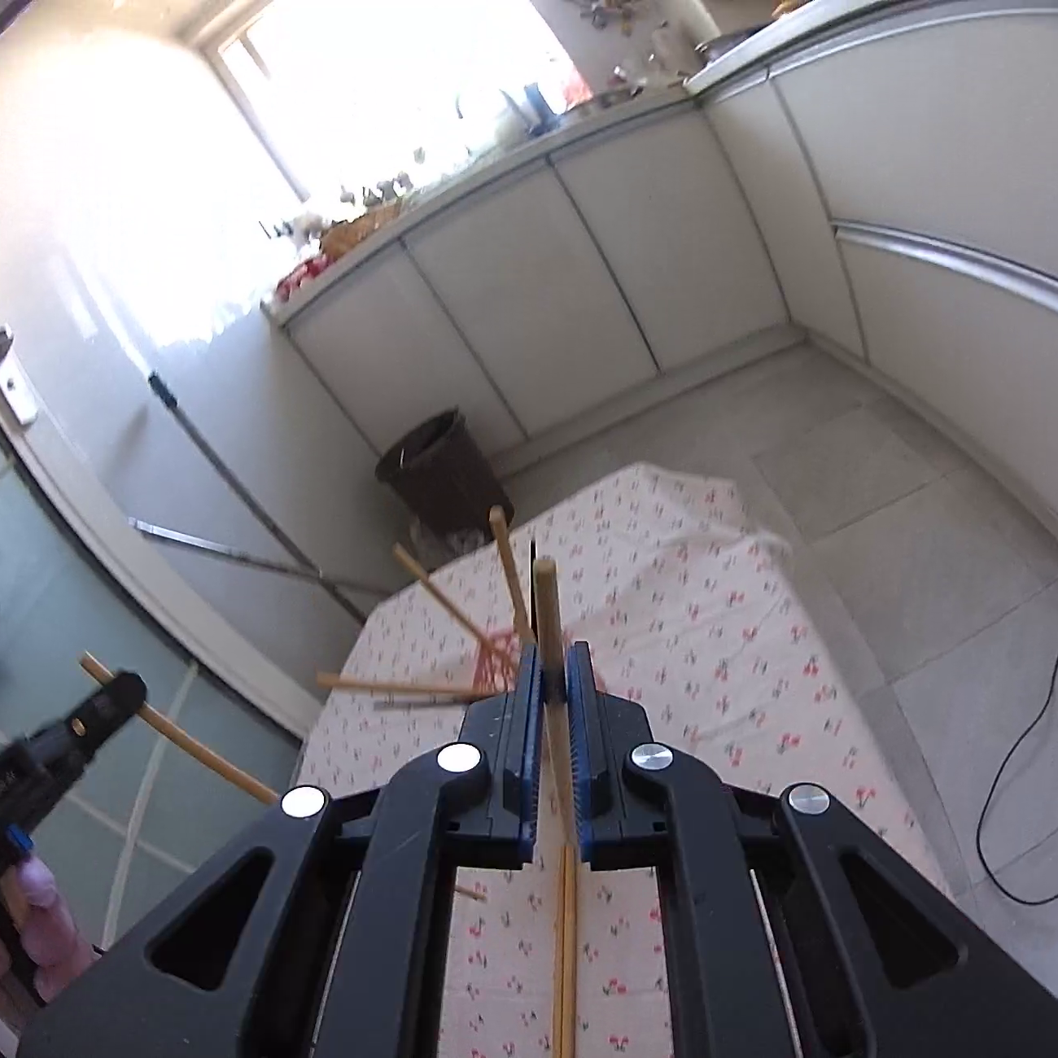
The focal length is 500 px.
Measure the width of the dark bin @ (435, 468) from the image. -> 0.216 m.
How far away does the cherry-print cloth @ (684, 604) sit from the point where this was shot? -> 0.464 m.
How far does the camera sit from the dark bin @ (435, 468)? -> 1.089 m.
